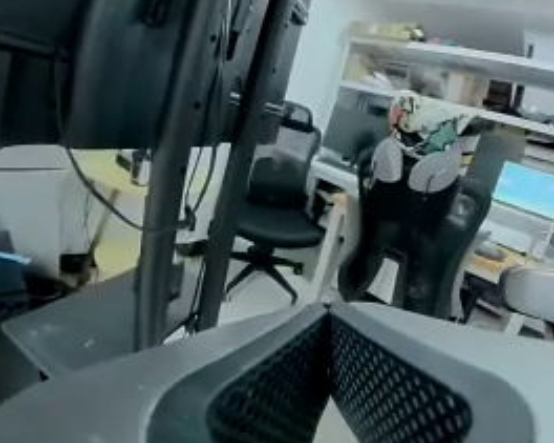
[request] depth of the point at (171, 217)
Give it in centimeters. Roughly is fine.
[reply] 46 cm, roughly.
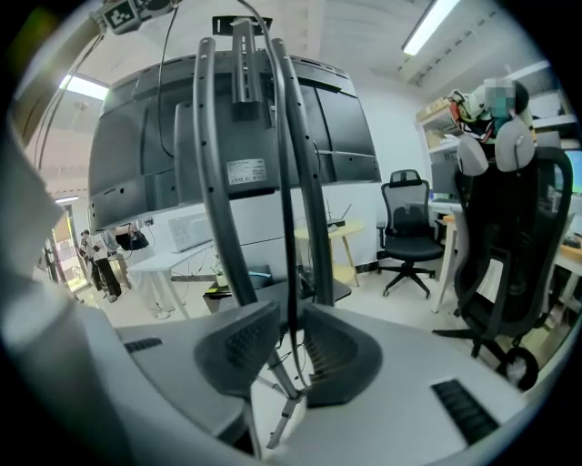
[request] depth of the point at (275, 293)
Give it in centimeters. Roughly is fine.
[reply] 53 cm, roughly.
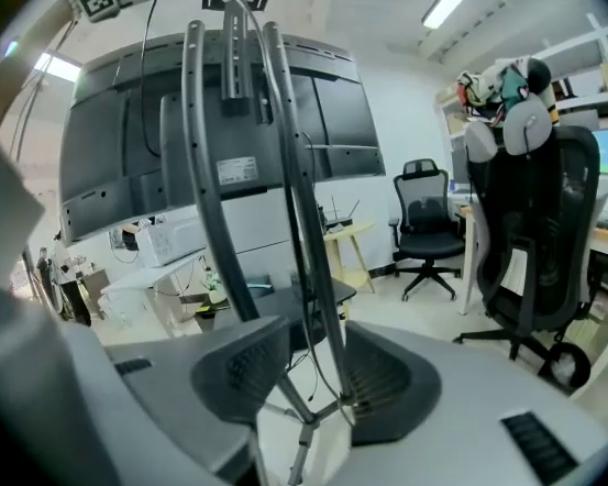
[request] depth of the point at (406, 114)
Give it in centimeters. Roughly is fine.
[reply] 141 cm, roughly.
